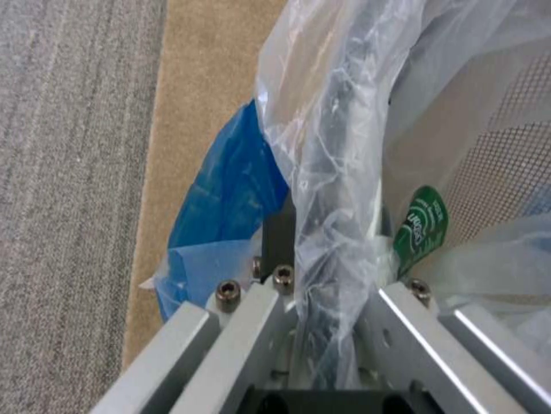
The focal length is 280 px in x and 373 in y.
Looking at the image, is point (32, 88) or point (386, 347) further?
point (32, 88)

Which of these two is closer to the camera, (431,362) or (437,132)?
(431,362)

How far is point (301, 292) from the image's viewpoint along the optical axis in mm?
93

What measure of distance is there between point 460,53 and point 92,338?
1.404 ft

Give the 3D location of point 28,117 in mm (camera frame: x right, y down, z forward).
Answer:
(-374, -106, 420)

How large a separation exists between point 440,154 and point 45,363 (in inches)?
17.79

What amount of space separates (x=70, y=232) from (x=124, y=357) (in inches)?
6.04

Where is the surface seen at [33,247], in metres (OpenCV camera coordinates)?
(-0.322, 0.038, 0.370)

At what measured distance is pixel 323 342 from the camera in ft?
0.292

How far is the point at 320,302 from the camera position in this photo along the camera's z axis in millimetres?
91

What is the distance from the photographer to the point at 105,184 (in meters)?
0.408

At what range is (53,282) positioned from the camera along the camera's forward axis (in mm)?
360

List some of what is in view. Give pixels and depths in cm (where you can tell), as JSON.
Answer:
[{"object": "clear bag", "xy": [338, 131]}, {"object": "green packet", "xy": [422, 225], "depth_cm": 22.4}]

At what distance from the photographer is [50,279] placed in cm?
36.0

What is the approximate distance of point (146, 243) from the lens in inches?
15.14

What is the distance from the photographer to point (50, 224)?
1.249 feet

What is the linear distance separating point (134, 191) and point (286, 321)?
1.262ft

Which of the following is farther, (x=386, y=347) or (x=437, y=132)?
(x=437, y=132)
